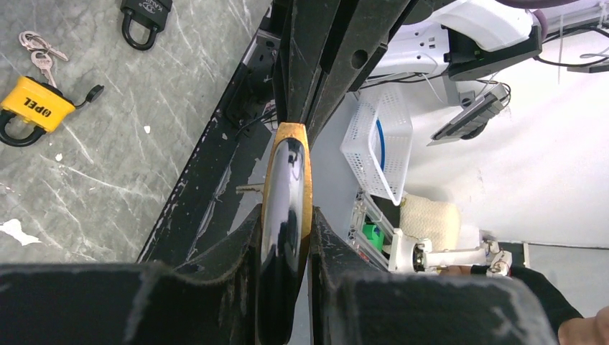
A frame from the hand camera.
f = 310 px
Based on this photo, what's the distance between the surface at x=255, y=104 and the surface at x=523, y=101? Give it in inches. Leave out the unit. 37.9
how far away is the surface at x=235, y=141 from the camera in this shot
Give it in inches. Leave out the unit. 21.1
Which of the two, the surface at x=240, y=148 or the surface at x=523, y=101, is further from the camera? surface at x=523, y=101
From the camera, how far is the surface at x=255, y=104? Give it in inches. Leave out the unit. 22.6
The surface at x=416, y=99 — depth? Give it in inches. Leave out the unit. 41.4
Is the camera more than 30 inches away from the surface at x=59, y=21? no
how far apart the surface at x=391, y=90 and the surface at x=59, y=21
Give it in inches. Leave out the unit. 33.0
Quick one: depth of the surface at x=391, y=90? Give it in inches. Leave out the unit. 38.2
